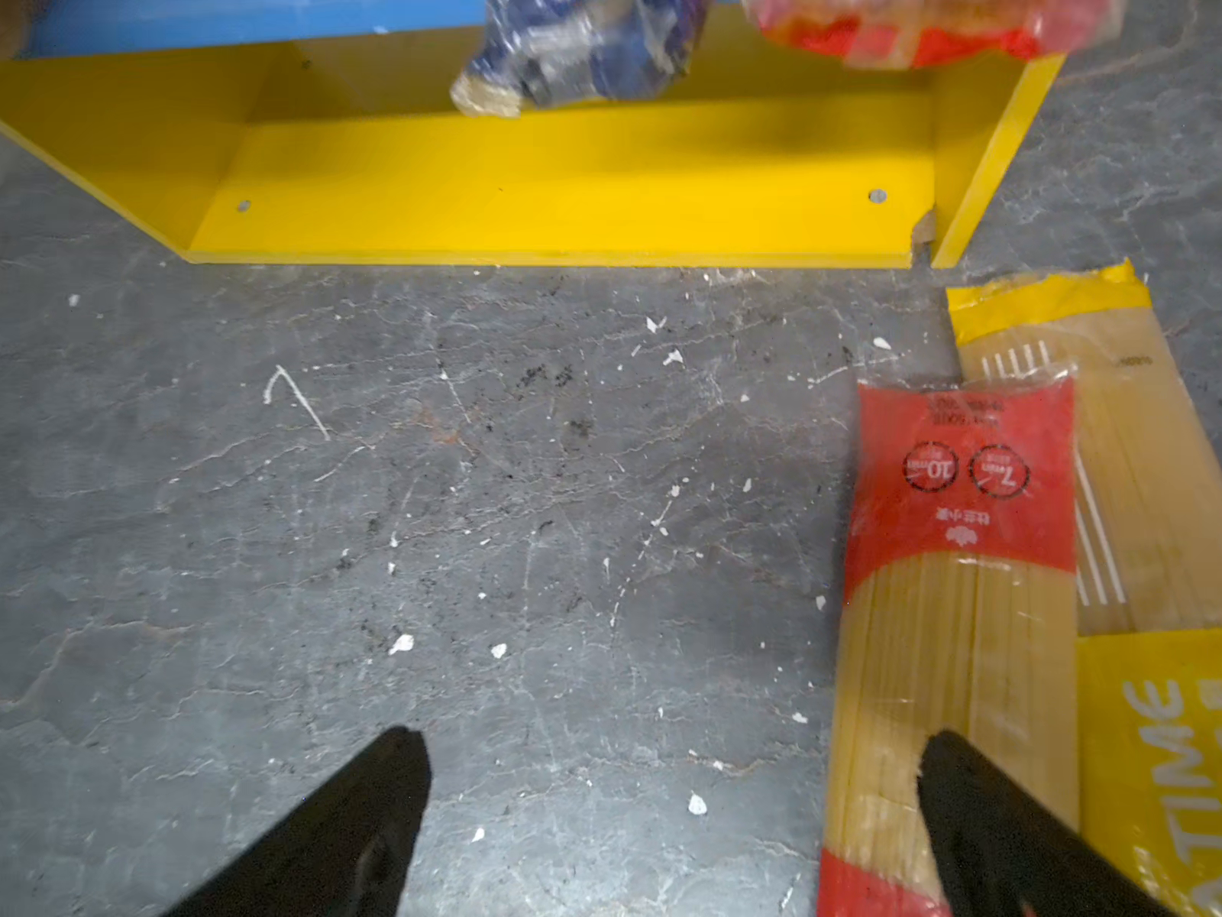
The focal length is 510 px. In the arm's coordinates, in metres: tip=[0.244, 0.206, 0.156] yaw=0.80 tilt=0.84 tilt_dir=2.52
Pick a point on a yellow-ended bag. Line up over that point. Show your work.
Yellow-ended bag: pixel (1161, 556)
Spot straight below the gripper: (718, 700)
Offset right in the image: about 0.175 m
Offset up in the image: about 0.050 m
Image right, in the arm's axes = (cos(yaw), sin(yaw)) = (cos(0.80), sin(0.80)) = (0.697, 0.717)
Image up, in the arm's axes = (-sin(yaw), cos(yaw)) = (-0.717, 0.697)
Move = offset right * image right + offset up * image up = 0.175 * (0.697, 0.717) + 0.050 * (-0.717, 0.697) = (0.086, 0.160) m
Target = tip + move = (0.244, 0.206) + (0.086, 0.160) = (0.330, 0.366) m
Distance to move = sqrt(0.086^2 + 0.160^2) = 0.182 m
Lined up before moving (within 0.02 m)? 0.182 >= 0.02, so no
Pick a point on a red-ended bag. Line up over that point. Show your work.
Red-ended bag: pixel (955, 594)
Spot straight below the gripper: (718, 700)
Offset right in the image: about 0.095 m
Offset up in the image: about 0.038 m
Image right, in the arm's axes = (cos(yaw), sin(yaw)) = (cos(0.80), sin(0.80)) = (0.697, 0.717)
Image up, in the arm's axes = (-sin(yaw), cos(yaw)) = (-0.717, 0.697)
Move = offset right * image right + offset up * image up = 0.095 * (0.697, 0.717) + 0.038 * (-0.717, 0.697) = (0.039, 0.095) m
Target = tip + move = (0.244, 0.206) + (0.039, 0.095) = (0.283, 0.301) m
Distance to move = sqrt(0.039^2 + 0.095^2) = 0.103 m
Lined up before moving (within 0.02 m)? 0.103 >= 0.02, so no
